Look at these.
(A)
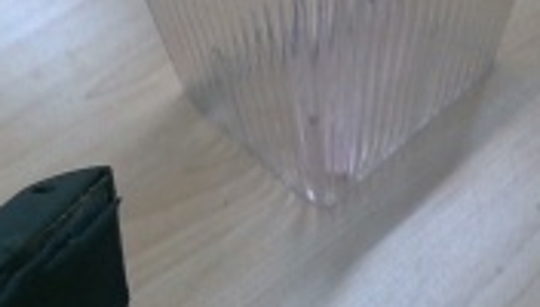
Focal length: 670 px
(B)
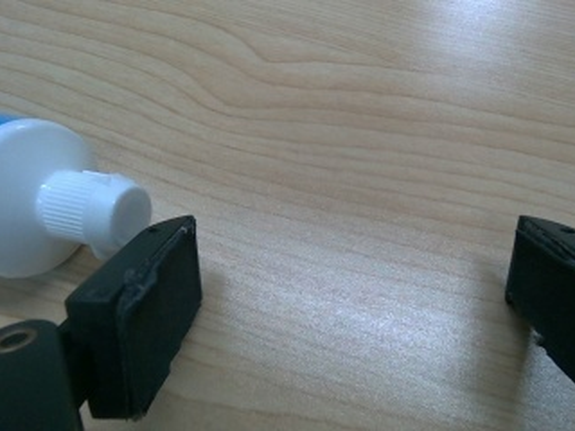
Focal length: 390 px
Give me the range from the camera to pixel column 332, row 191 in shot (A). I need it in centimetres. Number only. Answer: 22.6
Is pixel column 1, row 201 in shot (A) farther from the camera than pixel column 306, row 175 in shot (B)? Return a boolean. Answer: True
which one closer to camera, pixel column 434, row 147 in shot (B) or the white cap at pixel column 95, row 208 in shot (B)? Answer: white cap at pixel column 95, row 208 in shot (B)
